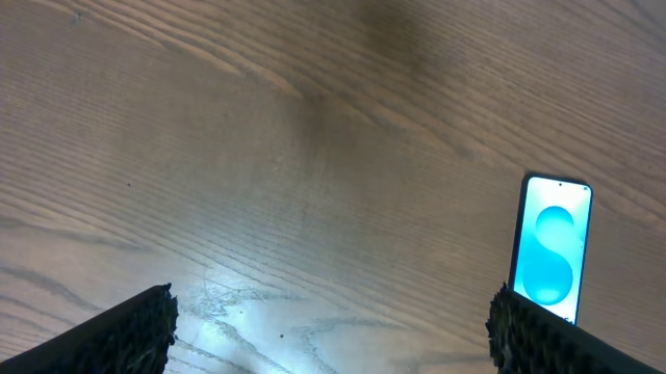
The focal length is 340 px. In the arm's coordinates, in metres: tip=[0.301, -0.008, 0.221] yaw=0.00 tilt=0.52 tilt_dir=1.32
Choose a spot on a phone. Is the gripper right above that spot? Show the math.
Phone: pixel (556, 197)
Spot straight below the gripper: (300, 233)
Gap right in the picture: about 0.261 m
Gap up in the picture: about 0.037 m
Picture right, in the arm's axes = (cos(yaw), sin(yaw)) = (cos(0.00), sin(0.00)) = (1.000, 0.000)
Picture up, in the arm's axes = (-sin(yaw), cos(yaw)) = (0.000, 1.000)
Move = gap right * picture right + gap up * picture up = 0.261 * (1.000, 0.000) + 0.037 * (0.000, 1.000) = (0.261, 0.037) m
New position = tip + move = (0.301, -0.008) + (0.261, 0.037) = (0.562, 0.029) m
Distance to move = sqrt(0.261^2 + 0.037^2) = 0.264 m
Lined up (within 0.02 m)? 0.264 >= 0.02, so no
